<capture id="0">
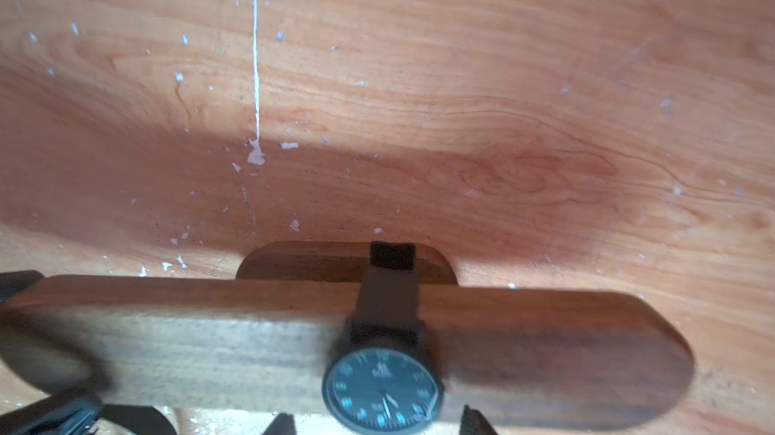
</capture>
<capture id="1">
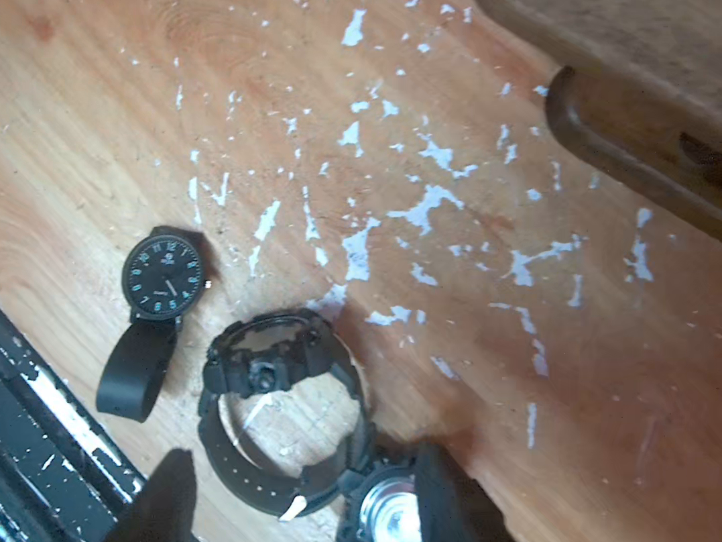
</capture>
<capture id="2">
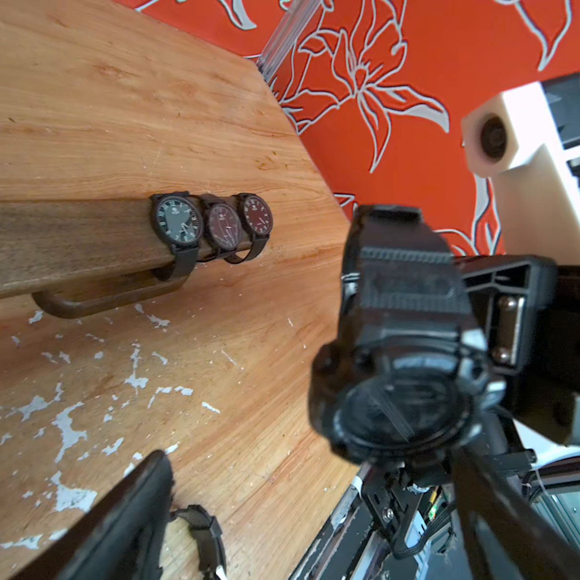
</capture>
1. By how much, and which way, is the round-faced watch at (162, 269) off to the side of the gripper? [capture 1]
Approximately 62 mm left.
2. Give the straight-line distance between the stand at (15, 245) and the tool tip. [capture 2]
Roughly 200 mm.
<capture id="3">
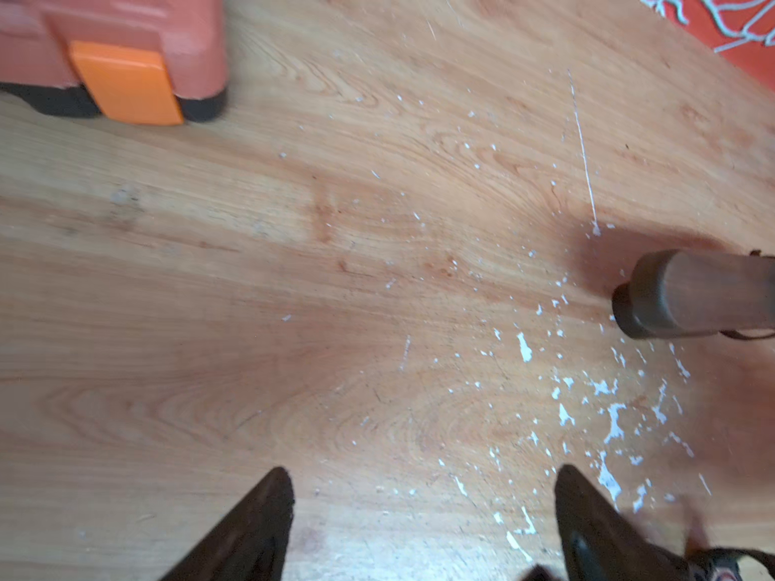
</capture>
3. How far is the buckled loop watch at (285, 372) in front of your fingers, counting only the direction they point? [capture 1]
62 mm forward.
